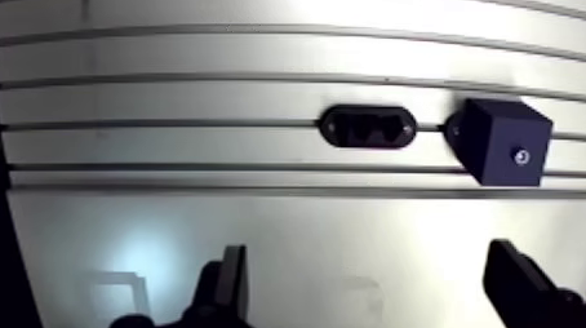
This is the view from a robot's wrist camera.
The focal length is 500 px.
Between the spot at [136, 5] and the spot at [385, 169], the one that comes first in depth is the spot at [136, 5].
The estimated depth of the spot at [474, 58] from the camera is 50 cm.
From the viewpoint of this photo, the spot at [571, 71] is 51 cm away.
From where the picture was taken, the spot at [372, 154] is about 54 cm away.
